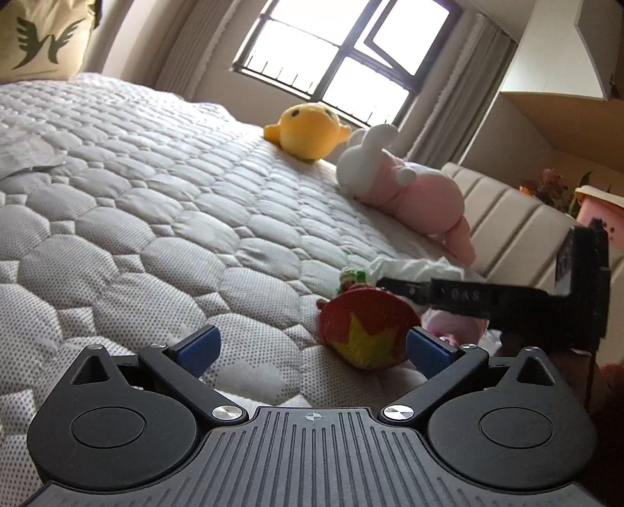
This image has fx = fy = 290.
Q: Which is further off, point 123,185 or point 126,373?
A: Point 123,185 is the farther one.
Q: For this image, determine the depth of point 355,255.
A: Point 355,255 sits about 43 centimetres away.
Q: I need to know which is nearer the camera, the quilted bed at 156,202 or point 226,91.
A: Pretty sure it's the quilted bed at 156,202.
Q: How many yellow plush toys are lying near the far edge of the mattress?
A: There is one yellow plush toy there.
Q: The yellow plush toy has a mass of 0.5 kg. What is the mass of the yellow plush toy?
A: The yellow plush toy has a mass of 0.5 kg.
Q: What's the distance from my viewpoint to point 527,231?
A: Close to 71 centimetres.
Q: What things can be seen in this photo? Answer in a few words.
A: Bed, plush toys, window, curtains, cabinet, bag, grippers
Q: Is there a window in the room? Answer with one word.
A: Yes
